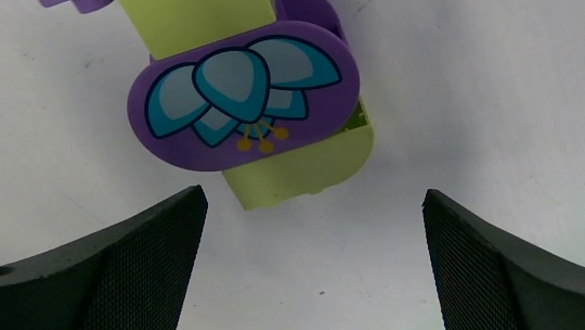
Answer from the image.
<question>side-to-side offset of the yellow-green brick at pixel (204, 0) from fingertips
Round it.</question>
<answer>Left by 2 centimetres</answer>
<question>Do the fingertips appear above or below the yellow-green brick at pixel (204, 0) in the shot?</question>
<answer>Below</answer>
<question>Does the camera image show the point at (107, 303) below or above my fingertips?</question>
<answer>Below</answer>
